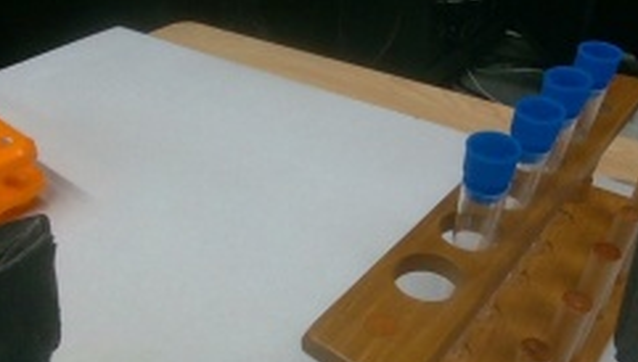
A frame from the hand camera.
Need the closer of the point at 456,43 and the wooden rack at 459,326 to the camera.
The wooden rack at 459,326.
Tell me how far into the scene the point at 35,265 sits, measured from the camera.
77 mm.
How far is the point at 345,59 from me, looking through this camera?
1729 mm.
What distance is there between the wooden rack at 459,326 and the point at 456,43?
1825 mm.
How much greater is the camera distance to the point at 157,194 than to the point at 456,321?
208 mm.
